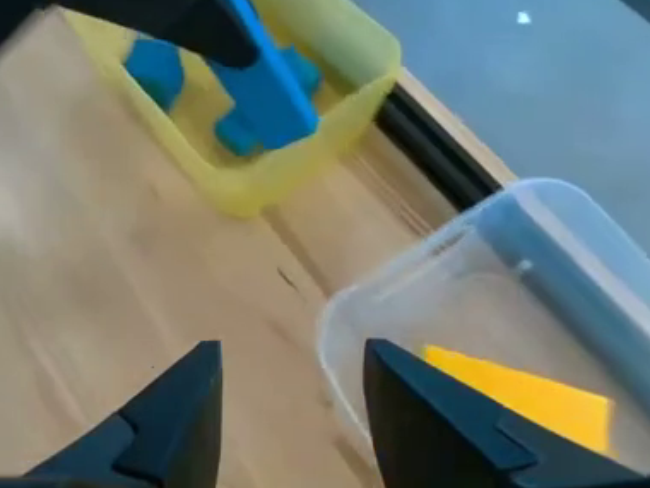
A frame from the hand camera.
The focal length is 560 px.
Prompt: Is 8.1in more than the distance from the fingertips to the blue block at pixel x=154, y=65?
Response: No.

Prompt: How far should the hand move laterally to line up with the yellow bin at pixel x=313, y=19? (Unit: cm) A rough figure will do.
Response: Right by 3cm.

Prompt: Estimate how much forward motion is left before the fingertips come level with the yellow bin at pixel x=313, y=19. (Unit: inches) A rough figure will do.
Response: 11in.

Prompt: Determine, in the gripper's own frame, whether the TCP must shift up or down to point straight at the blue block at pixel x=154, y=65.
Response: Up.

